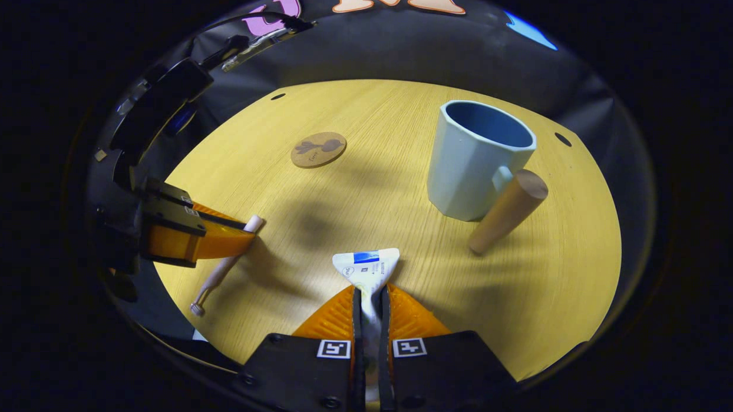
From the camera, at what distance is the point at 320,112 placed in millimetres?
366

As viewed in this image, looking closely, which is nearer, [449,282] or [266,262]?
[449,282]

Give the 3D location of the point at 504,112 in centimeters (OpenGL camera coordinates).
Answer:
(12.4, 9.9, -11.8)

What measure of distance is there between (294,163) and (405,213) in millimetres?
184

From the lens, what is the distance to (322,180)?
0.24 metres

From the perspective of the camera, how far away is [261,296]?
155mm

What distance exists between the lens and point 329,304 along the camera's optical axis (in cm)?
10.6

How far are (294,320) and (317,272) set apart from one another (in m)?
0.06

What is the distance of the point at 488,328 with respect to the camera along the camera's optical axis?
110mm

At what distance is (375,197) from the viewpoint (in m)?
0.21

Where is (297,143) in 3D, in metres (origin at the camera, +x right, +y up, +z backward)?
(-0.122, 0.125, -0.300)

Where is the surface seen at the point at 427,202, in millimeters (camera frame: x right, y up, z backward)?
(67, 4, -200)

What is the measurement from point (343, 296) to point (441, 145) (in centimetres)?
14.8

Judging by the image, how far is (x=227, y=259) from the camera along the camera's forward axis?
17.1 cm

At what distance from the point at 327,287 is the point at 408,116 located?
1.112 ft

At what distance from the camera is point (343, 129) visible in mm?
306

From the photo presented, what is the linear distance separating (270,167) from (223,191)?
0.10 meters

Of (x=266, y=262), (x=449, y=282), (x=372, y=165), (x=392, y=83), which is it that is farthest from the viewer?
(x=392, y=83)

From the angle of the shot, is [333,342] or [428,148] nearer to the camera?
[333,342]

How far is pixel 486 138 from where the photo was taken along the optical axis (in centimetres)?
15.2

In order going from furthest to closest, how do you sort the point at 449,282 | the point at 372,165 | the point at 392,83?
1. the point at 392,83
2. the point at 372,165
3. the point at 449,282

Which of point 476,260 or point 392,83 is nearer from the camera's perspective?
point 476,260

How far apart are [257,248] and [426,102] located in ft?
1.45
